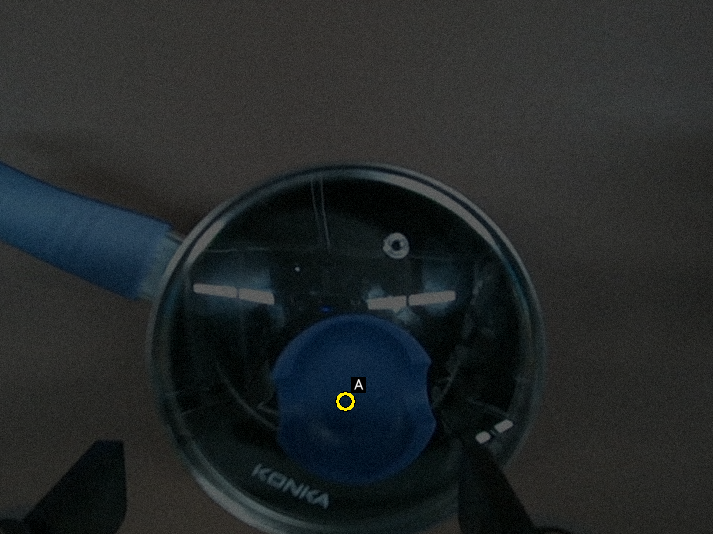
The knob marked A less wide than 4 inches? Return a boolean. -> True
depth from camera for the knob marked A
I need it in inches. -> Approximately 7.9 inches
